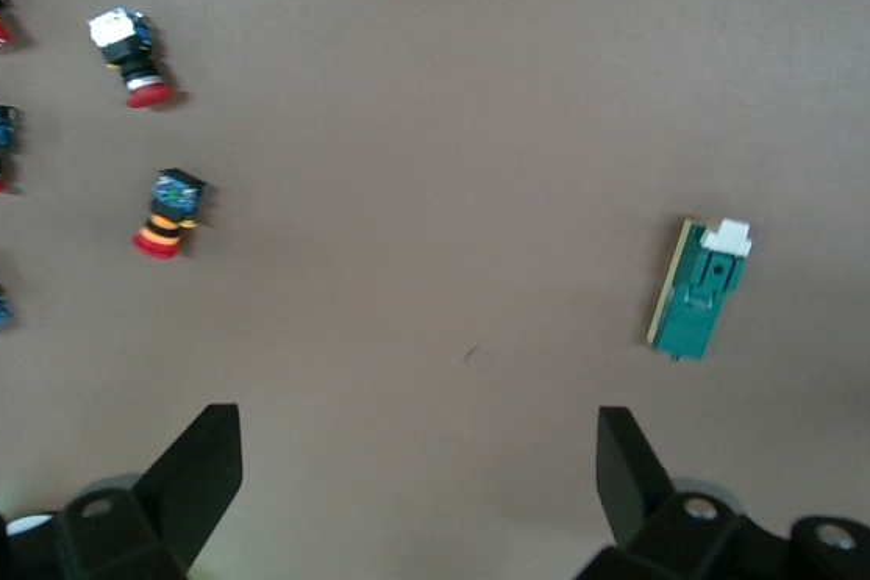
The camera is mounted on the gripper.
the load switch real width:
2.1 inches
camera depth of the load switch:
20.2 inches
